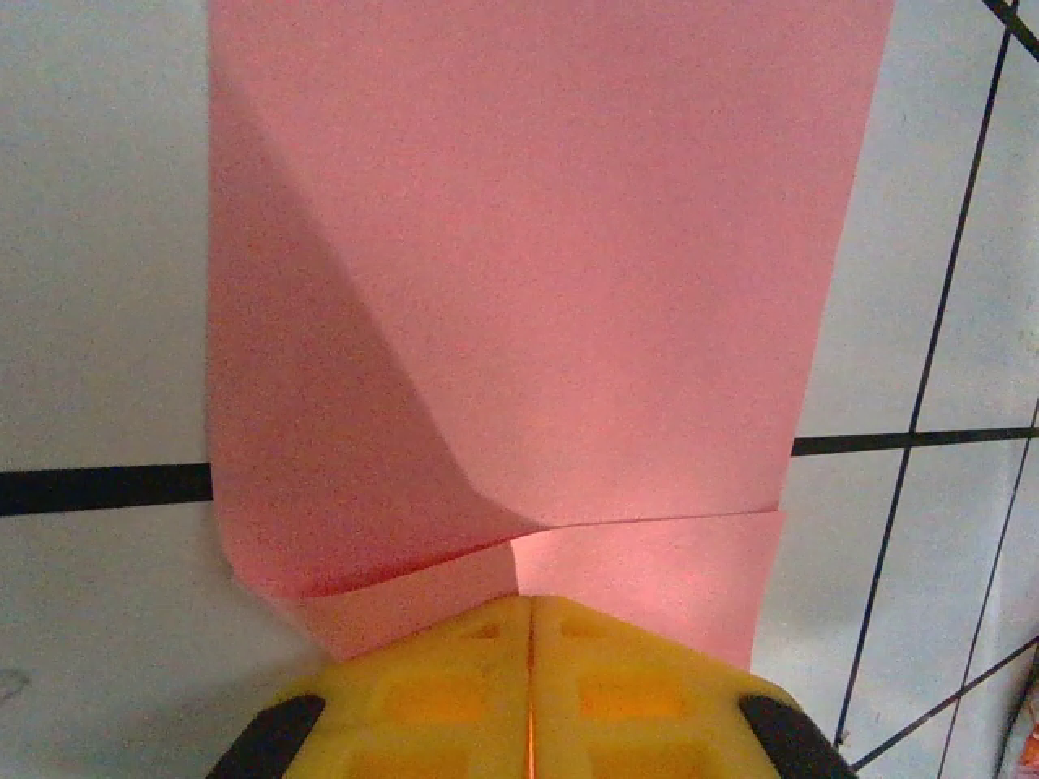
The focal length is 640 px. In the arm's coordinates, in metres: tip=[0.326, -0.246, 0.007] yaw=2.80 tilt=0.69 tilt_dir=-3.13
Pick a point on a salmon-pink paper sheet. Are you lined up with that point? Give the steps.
Salmon-pink paper sheet: pixel (525, 236)
Spot straight below the gripper: (523, 625)
Offset right in the image ≈ 0.000 m
Offset up in the image ≈ 0.055 m
Image right, in the arm's axes = (cos(yaw), sin(yaw)) = (cos(2.80), sin(2.80)) = (-0.942, 0.335)
Image up, in the arm's axes = (-sin(yaw), cos(yaw)) = (-0.335, -0.942)
Move = offset right · image right + offset up · image up = 0.000 · (-0.942, 0.335) + 0.055 · (-0.335, -0.942) = (-0.018, -0.052) m
Target = tip + move = (0.326, -0.246) + (-0.018, -0.052) = (0.308, -0.298) m
Length of the move = √((-0.018)² + (-0.052)²) = 0.055 m
Lined up (within 0.02 m)? 0.055 ≥ 0.02, so no
